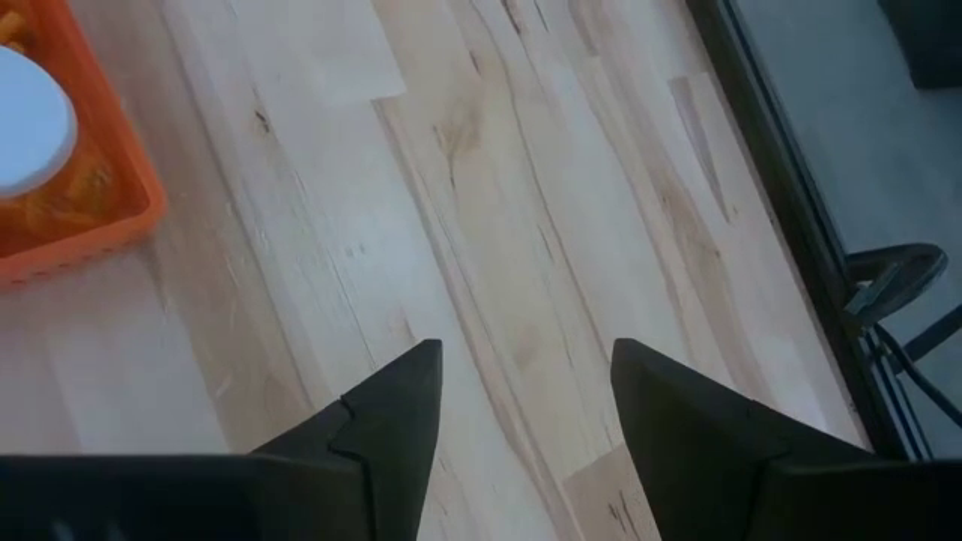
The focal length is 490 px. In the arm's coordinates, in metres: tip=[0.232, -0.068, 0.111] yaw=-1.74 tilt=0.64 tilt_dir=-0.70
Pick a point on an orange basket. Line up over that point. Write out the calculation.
Orange basket: at (81, 217)
Going straight down, the gripper lands at: (407, 359)
Gap right in the picture ≈ -0.114 m
Gap up in the picture ≈ 0.042 m
Picture right, in the arm's axes = (cos(yaw), sin(yaw)) = (cos(-1.74), sin(-1.74)) = (-0.168, -0.986)
Picture up, in the arm's axes = (-sin(yaw), cos(yaw)) = (0.986, -0.168)
Move = gap right * picture right + gap up * picture up = -0.114 * (-0.168, -0.986) + 0.042 * (0.986, -0.168) = (0.061, 0.105) m
Target = tip + move = (0.232, -0.068) + (0.061, 0.105) = (0.293, 0.037) m
Distance to move = sqrt(0.061^2 + 0.105^2) = 0.121 m
Lined up to begin with (within 0.02 m)? 0.121 >= 0.02, so no
